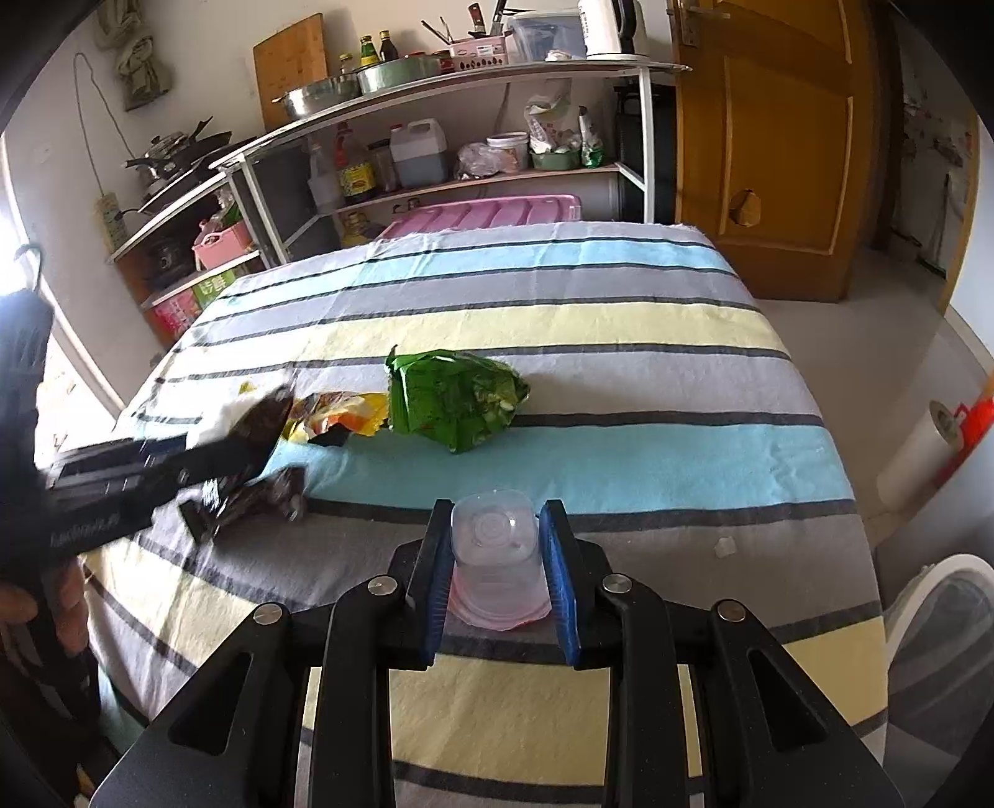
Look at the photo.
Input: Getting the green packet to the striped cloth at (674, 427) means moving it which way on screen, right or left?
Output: right
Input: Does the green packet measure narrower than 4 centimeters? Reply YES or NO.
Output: NO
